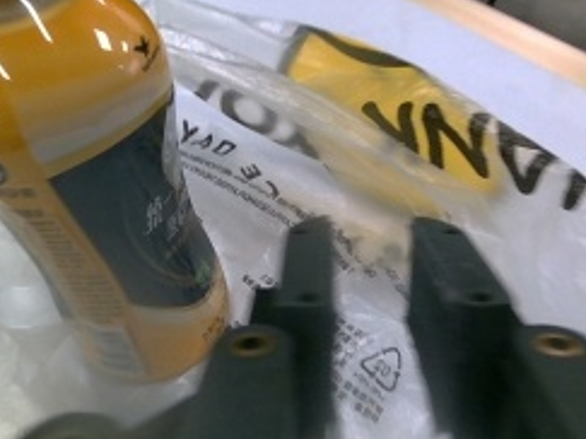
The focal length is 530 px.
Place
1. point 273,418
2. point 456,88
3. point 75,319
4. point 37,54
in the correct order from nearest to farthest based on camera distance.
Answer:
point 273,418 → point 37,54 → point 75,319 → point 456,88

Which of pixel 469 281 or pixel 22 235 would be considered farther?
pixel 22 235

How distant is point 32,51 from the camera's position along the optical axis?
10.8cm

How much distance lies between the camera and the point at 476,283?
0.08 m

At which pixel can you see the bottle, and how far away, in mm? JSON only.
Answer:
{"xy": [73, 167], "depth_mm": 120}

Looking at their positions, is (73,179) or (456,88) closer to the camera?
(73,179)

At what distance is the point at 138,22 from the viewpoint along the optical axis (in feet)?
0.41

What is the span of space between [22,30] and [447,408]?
105mm

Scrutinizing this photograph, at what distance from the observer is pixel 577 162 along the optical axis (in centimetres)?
27.2

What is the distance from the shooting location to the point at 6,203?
0.414ft

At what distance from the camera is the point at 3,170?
0.12m

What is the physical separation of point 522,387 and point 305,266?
0.128 feet

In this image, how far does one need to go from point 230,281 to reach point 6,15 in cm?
14.0

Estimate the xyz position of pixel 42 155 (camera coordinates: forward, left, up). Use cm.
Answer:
(11.5, 5.3, 1.4)

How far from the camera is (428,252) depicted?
8.7 centimetres

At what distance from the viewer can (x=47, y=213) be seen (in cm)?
12.8

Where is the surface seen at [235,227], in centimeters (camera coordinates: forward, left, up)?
(24.2, 2.6, -0.4)

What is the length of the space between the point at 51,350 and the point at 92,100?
0.13 metres
